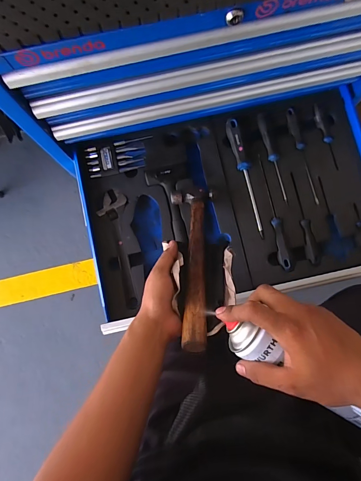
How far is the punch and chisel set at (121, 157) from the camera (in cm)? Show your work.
Edges: (83, 151), (151, 138)
Physical size ≈ 14.8 cm
Apparent size = sqrt((151 - 83)^2 + (151 - 138)^2) = 69 px
Focal length ≈ 310 px
Depth = focal length * physical size / apparent size = 310 * 14.8 / 69 = 66.5 cm
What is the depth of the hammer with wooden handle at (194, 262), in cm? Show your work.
Edges: (192, 188), (186, 350)
Physical size ≈ 26.4 cm
Apparent size = sqrt((192 - 186)^2 + (350 - 188)^2) = 162 px
Depth = focal length * physical size / apparent size = 310 * 26.4 / 162 = 50.5 cm
